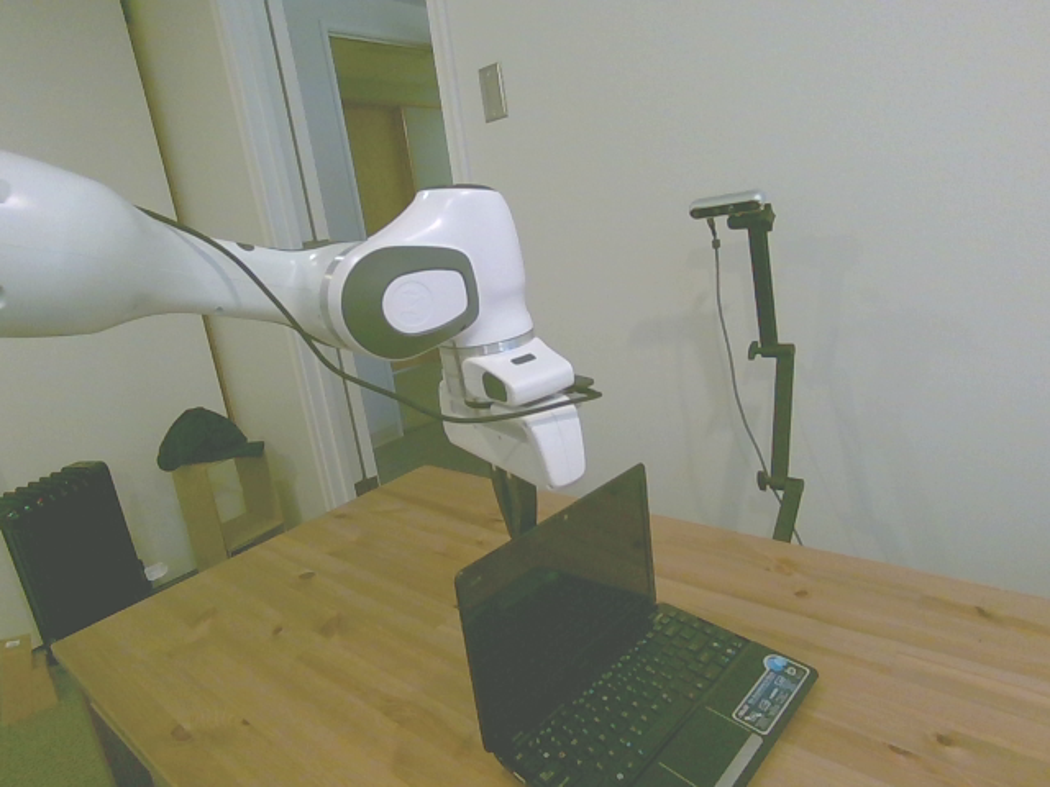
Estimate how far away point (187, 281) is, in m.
0.494
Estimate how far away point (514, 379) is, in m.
0.523
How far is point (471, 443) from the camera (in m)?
0.642
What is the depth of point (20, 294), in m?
0.353
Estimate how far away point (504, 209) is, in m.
0.540
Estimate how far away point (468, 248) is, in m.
0.519
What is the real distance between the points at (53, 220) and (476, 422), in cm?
36.1
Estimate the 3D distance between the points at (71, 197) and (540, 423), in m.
0.339
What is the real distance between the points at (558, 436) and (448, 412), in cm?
17.5
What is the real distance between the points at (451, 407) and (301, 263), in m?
0.202
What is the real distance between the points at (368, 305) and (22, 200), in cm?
20.3
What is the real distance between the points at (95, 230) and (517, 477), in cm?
37.4
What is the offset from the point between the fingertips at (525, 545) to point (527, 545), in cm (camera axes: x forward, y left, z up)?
-0.9, -0.2, 0.2
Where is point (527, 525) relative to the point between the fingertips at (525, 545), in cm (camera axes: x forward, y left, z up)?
-1.8, -0.2, 2.4
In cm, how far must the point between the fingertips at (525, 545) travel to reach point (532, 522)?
3.1
